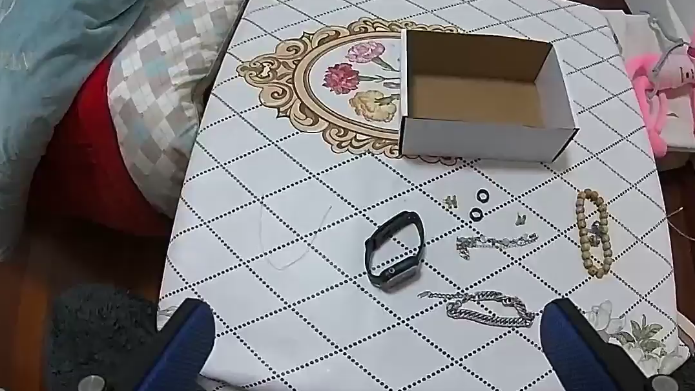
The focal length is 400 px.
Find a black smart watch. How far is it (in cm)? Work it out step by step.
Location: (402, 269)
Endpoints: (395, 216), (395, 286)
Apparent size = 286 - 216 = 70 px
Real size ≈ 6.8 cm
Depth = focal length × real size / apparent size = 400 × 6.8 / 70 = 38.9 cm
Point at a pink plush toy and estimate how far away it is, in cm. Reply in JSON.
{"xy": [685, 65], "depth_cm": 71.9}
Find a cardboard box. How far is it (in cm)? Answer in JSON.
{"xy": [491, 97], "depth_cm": 45.8}
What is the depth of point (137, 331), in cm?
31.6
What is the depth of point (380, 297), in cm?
36.3
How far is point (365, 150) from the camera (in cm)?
42.8
